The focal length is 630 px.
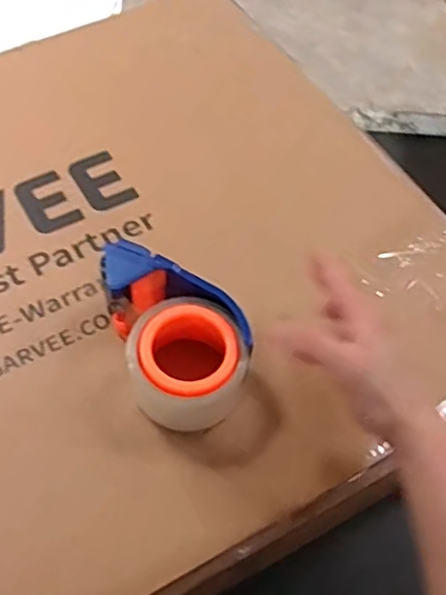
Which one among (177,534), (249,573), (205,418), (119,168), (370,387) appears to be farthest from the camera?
(119,168)

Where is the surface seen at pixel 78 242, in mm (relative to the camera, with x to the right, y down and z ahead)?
(-136, -50, 579)

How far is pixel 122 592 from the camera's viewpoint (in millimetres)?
418

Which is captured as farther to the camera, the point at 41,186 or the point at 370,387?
the point at 41,186

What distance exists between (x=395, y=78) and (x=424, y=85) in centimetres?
9.7

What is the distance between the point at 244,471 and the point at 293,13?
2286 millimetres

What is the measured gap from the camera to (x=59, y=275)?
554 mm

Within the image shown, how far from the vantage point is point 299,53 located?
7.424 ft

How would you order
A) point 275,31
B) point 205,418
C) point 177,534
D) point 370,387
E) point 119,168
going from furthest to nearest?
point 275,31 > point 119,168 > point 205,418 > point 177,534 > point 370,387

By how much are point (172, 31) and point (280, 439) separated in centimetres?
49.3

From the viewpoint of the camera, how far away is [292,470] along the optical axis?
1.551ft

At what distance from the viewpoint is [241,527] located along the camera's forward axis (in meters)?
0.44

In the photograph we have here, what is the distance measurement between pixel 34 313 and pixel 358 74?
1.93m

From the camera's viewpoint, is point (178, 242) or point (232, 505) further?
point (178, 242)

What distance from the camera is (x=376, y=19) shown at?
8.024ft

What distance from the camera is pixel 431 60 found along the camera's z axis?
2.28 meters

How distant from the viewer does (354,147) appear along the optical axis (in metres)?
0.67

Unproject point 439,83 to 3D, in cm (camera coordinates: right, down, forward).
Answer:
(69.7, -69.4, 218.4)

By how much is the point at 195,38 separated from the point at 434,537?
0.58 meters

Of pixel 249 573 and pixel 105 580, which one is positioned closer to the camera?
pixel 105 580

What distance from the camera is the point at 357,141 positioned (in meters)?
0.68

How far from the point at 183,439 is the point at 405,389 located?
0.580ft

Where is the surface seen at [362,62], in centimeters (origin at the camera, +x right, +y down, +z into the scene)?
(46.6, -79.3, 225.0)
